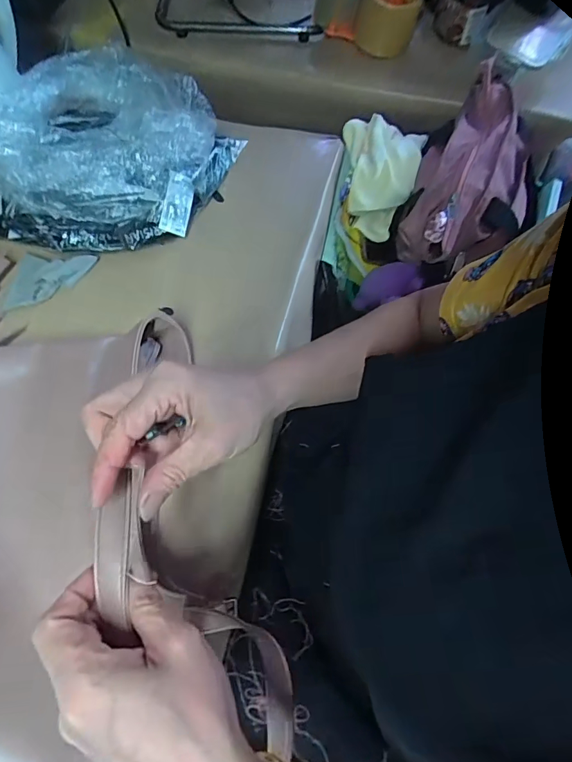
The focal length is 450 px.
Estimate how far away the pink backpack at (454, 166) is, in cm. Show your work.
Edges: (492, 58), (418, 263)
True size ≈ 29.6 cm
Size in pixels = √((492 − 418)² + (263 − 58)²) = 218 px
Depth = focal length × true size / size in pixels = 450 × 29.6 / 218 = 61.1 cm
